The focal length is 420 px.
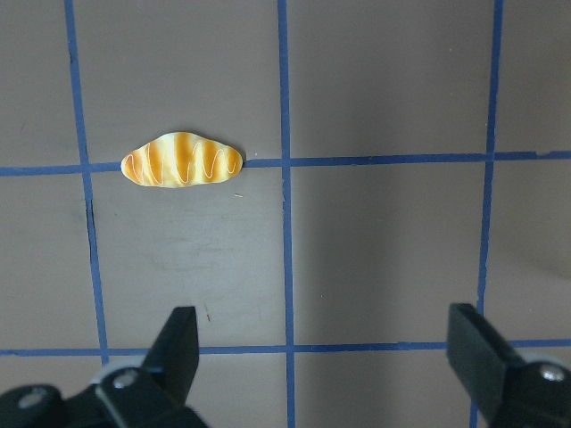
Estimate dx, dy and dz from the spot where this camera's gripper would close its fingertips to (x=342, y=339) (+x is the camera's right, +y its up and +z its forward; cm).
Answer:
(5.1, -12.2, 37.1)

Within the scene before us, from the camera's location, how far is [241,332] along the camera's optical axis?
53.0cm

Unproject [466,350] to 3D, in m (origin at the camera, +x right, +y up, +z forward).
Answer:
(0.054, -0.043, 0.129)

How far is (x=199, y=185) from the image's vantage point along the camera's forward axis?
497mm

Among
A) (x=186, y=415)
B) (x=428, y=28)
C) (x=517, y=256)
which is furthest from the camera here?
(x=517, y=256)

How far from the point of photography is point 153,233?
50.8 cm

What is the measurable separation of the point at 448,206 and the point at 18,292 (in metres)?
0.54

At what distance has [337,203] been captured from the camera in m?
0.50

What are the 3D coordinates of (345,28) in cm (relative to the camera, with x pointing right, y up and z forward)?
(5.9, 20.5, 46.4)

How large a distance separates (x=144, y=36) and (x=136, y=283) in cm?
29.4

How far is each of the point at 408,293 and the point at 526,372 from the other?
42.8 cm

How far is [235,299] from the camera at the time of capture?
1.713 ft

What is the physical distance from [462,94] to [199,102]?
30.1 cm

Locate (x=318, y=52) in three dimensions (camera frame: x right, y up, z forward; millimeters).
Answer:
(28, 180, 469)

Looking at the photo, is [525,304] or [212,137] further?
[525,304]

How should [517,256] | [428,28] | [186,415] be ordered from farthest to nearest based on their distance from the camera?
1. [517,256]
2. [428,28]
3. [186,415]

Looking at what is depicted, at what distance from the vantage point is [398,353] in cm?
53.3

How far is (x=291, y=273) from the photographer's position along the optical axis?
515 millimetres

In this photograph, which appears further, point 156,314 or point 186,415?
point 156,314

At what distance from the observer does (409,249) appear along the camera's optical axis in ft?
1.67

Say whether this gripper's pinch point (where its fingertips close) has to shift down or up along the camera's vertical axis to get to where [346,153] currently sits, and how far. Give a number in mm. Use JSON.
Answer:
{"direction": "up", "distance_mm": 107}

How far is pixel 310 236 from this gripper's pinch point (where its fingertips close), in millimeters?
348

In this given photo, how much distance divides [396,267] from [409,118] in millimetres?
180

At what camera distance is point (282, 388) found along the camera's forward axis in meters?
0.54

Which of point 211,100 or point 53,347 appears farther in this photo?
point 53,347

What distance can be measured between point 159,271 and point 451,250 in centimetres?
35.9

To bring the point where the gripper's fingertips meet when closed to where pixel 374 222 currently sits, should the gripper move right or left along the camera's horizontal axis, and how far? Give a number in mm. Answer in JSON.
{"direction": "right", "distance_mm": 87}
